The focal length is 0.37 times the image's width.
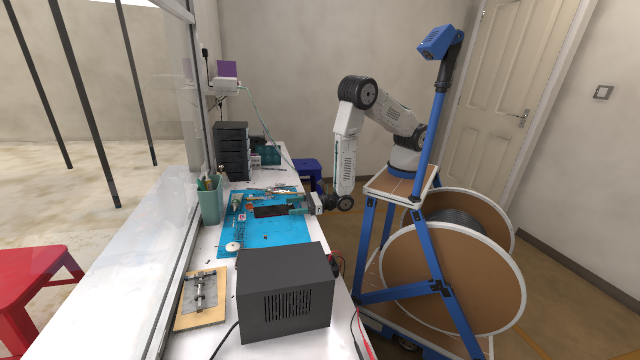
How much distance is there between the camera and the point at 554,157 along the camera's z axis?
6.429 feet

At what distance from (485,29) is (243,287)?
9.571 ft

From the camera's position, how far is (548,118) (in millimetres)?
1985

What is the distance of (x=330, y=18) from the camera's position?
2320 mm

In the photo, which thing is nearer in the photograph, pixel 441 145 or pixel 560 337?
pixel 560 337

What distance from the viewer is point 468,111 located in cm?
251.5

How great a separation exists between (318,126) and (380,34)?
3.567 ft

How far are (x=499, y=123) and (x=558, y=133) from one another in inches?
15.86

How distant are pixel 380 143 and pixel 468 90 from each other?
1017mm

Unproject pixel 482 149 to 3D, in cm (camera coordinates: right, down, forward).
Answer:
(155.0, -29.1, 239.0)

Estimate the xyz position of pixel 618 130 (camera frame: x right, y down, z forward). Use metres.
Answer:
(1.917, -0.318, 1.609)

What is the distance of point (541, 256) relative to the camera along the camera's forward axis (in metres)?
2.021

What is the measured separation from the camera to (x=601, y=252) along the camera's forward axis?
1721 mm

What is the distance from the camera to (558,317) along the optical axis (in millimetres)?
1510

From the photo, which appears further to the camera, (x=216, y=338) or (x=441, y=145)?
(x=441, y=145)

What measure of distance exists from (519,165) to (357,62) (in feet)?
5.646

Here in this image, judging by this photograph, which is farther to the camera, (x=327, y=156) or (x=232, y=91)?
(x=327, y=156)

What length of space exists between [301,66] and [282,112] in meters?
0.477

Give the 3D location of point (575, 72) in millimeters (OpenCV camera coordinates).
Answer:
(1841, -775, 1806)

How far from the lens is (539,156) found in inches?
81.18

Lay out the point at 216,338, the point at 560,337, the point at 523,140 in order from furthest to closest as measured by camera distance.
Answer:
1. the point at 523,140
2. the point at 560,337
3. the point at 216,338

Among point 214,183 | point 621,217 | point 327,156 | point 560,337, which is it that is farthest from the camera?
point 327,156

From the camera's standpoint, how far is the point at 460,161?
2.650m
